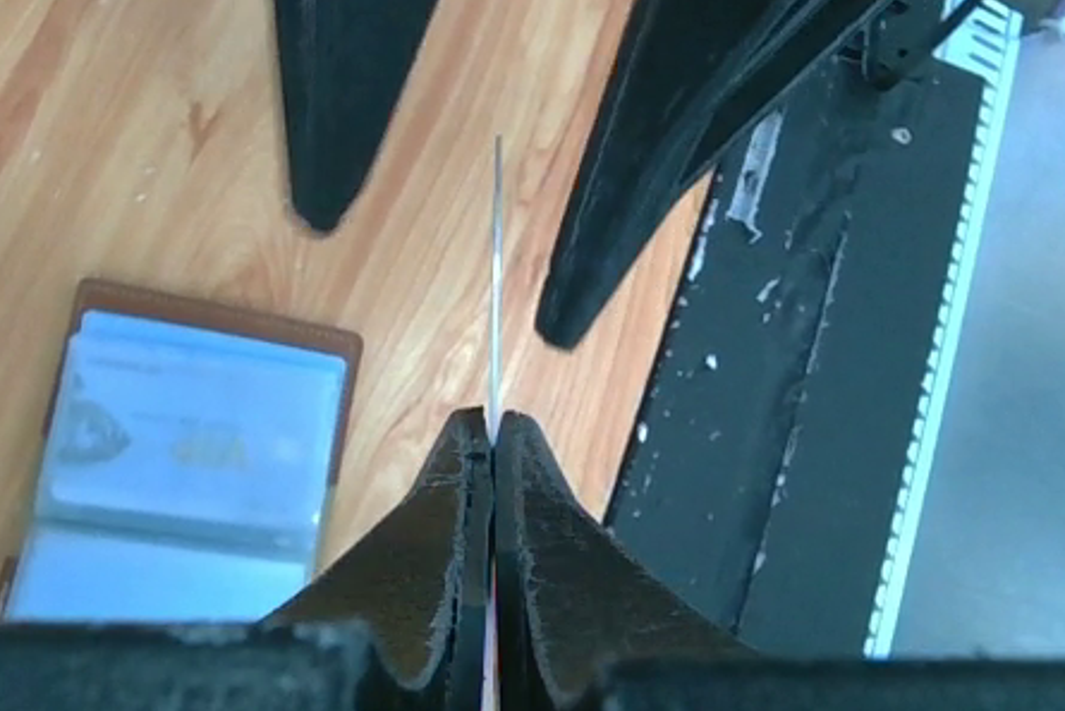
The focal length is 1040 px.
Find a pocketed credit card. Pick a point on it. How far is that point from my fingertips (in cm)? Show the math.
Where the fingertips would meet: pixel (492, 436), depth ≈ 14.9 cm
Pocketed credit card: pixel (190, 436), depth ≈ 36.1 cm
Forward = object depth - fingertip depth = 36.1 - 14.9 = 21.2 cm
Right of the fingertips ≈ -10.8 cm
Down from the fingertips ≈ 2.5 cm
Total distance = √(forward² + right² + down²) = √(21.2² + (-10.8)² + 2.5²) = 23.9 cm
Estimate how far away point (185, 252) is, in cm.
38.7
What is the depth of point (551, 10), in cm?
45.5
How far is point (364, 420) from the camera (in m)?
0.390
